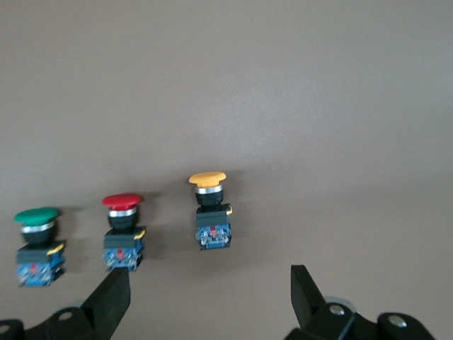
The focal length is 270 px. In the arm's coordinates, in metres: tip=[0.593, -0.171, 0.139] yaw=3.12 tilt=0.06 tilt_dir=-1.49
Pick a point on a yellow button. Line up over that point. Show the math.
Yellow button: pixel (211, 210)
Where the gripper would land: (217, 221)
Gap right in the image ≈ -0.006 m
Gap up in the image ≈ 0.011 m
Image right, in the arm's axes = (cos(yaw), sin(yaw)) = (cos(3.12), sin(3.12)) = (-1.000, 0.022)
Image up, in the arm's axes = (-sin(yaw), cos(yaw)) = (-0.022, -1.000)
Move = gap right × image right + gap up × image up = -0.006 × (-1.000, 0.022) + 0.011 × (-0.022, -1.000) = (0.006, -0.011) m
Goal = tip + move = (0.593, -0.171) + (0.006, -0.011) = (0.599, -0.182) m
Length of the move = √(0.006² + (-0.011)²) = 0.013 m
Lined up before moving (within 0.02 m)? 0.013 < 0.02, so yes
